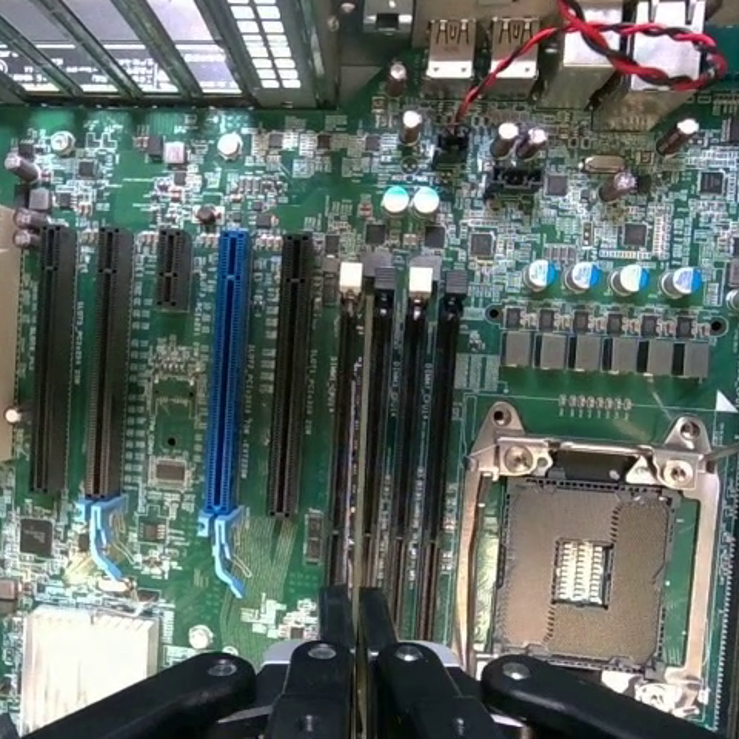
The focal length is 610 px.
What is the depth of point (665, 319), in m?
0.186
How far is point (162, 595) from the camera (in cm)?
20.8
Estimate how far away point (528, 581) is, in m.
0.192
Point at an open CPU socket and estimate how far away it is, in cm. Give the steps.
Location: (582, 562)
Endpoints: (466, 548), (710, 567)
Span in the image = √((710 − 466)² + (567 − 548)²) = 245 px
Physical span ≈ 7.5 cm
Distance from the camera = focal length × physical span ÷ span in the image = 610 × 7.5 ÷ 245 = 18.7 cm
